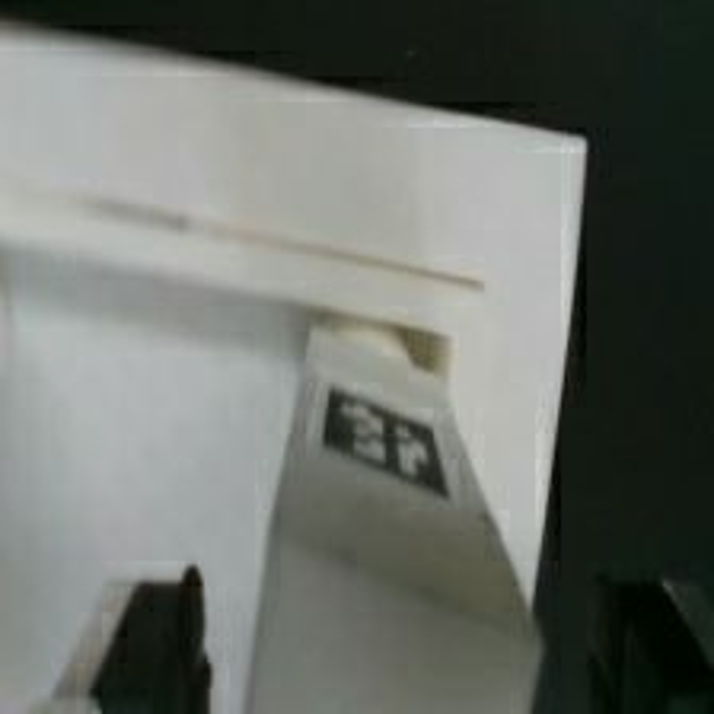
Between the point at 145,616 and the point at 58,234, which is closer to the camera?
the point at 145,616

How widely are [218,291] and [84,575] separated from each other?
2.53 inches

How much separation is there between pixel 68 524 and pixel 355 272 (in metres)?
0.099

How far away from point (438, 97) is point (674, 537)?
106 millimetres

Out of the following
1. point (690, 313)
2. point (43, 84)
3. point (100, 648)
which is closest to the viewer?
point (100, 648)

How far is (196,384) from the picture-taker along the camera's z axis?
0.144 metres

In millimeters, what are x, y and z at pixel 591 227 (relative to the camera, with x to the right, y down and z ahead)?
(65, -20, 143)

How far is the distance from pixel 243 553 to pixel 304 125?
0.077m

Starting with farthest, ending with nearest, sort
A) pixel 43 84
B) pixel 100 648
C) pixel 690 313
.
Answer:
pixel 690 313 → pixel 43 84 → pixel 100 648

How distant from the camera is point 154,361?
0.469ft

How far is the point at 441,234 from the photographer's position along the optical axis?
0.377 ft

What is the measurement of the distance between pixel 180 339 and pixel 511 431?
91mm

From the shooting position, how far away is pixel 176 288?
0.461 ft

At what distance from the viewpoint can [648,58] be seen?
13.8 centimetres

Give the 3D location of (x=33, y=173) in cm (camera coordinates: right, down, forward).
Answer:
(-7.2, -2.2, 11.1)

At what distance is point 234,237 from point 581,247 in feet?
0.316

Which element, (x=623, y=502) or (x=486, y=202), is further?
(x=623, y=502)

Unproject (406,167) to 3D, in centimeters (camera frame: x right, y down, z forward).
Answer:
(1.0, -2.3, 11.3)

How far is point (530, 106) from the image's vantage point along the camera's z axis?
0.139 metres

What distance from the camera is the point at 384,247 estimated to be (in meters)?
0.115

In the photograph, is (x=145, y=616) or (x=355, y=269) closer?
(x=145, y=616)

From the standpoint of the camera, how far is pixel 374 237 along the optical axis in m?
0.115

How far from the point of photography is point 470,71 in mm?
137
